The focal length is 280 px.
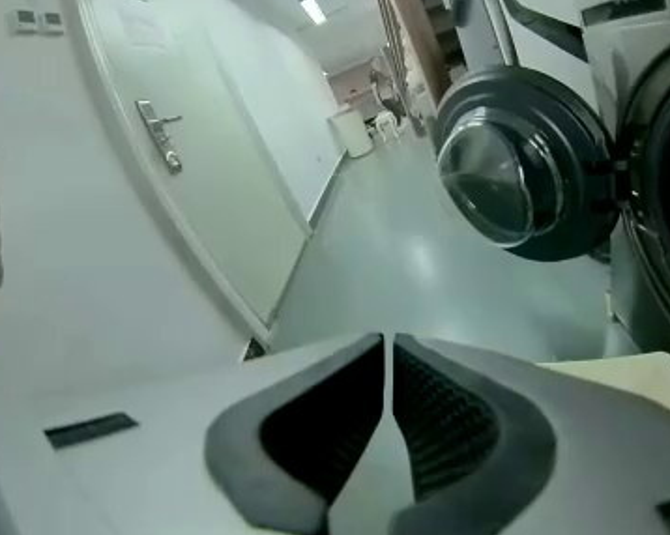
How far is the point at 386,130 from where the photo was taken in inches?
159.83

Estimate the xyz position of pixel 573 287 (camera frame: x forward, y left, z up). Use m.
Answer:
(0.713, -0.740, -0.102)

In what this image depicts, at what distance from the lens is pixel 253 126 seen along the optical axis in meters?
1.781

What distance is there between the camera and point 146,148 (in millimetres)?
960

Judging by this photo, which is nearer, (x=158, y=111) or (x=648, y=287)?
(x=648, y=287)

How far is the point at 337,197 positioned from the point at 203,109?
1.607 metres

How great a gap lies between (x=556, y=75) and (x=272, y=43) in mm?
3191

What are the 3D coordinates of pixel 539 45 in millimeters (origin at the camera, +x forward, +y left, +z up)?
(447, -509, 549)

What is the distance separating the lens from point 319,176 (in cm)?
282.9

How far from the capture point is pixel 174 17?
3.797 ft

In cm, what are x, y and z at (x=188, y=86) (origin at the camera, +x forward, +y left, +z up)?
(123.2, 80.8, 87.6)

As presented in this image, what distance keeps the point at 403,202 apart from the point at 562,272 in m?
1.264

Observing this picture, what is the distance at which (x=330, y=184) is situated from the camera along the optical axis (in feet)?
10.022

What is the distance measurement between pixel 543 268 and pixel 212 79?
198.8 cm

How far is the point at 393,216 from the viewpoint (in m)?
1.810

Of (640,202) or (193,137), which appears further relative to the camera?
(193,137)

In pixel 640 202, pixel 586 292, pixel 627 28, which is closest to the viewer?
pixel 627 28

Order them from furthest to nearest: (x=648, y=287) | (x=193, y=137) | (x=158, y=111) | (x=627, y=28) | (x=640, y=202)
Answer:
(x=193, y=137)
(x=158, y=111)
(x=648, y=287)
(x=640, y=202)
(x=627, y=28)

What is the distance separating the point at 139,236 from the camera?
0.881m

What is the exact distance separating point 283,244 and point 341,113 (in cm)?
294.5

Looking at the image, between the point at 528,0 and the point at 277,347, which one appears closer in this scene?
the point at 528,0

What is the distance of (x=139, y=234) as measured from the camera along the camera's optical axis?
88.2 cm

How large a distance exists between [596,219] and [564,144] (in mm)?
165
